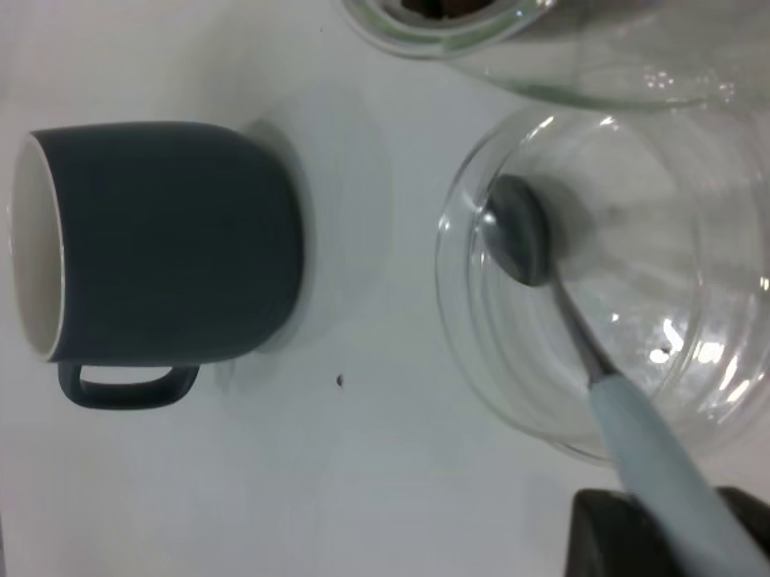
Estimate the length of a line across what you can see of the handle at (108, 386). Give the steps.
Real size ≈ 5.5 cm
Endpoints: (61, 385), (190, 389)
Size in the image = √((190 - 61)² + (389 - 385)²) = 129 px
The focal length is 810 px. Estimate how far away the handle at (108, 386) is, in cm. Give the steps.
Depth = focal length · real size / size in the image = 810 · 5.5 / 129 = 34.5 cm
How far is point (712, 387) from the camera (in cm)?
17.1
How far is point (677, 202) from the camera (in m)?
0.172
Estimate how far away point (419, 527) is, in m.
0.256
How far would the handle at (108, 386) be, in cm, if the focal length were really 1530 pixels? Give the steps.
Depth = focal length · real size / size in the image = 1530 · 5.5 / 129 = 65.2 cm
